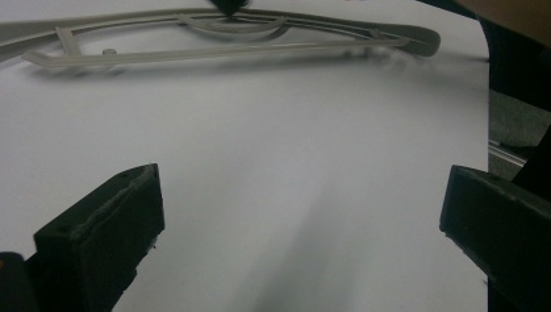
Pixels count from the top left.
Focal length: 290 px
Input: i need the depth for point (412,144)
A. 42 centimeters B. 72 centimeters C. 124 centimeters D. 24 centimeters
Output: D. 24 centimeters
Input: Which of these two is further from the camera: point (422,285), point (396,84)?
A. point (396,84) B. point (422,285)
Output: A. point (396,84)
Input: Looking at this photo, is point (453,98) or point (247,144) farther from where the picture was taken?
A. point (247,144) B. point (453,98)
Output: B. point (453,98)
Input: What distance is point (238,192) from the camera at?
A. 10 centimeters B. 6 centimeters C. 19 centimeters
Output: C. 19 centimeters
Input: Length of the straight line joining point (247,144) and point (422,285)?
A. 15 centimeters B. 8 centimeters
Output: A. 15 centimeters
